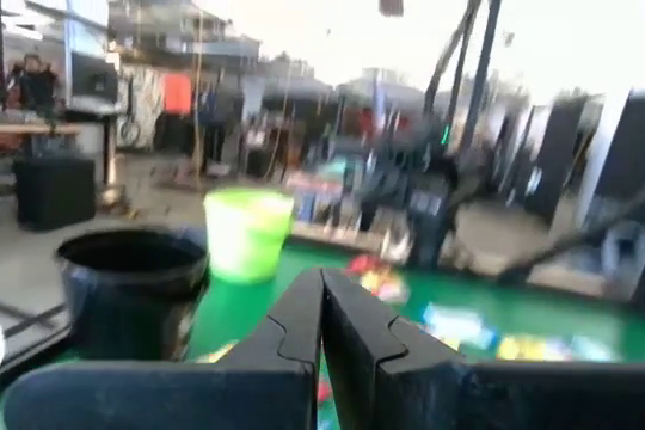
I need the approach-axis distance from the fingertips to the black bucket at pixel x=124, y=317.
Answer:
Close to 18.5 centimetres.
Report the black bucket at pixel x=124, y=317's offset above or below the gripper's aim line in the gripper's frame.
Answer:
You'd move 13.8 centimetres down.
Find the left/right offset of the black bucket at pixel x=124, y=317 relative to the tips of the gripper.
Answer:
Around 15.1 centimetres to the left.
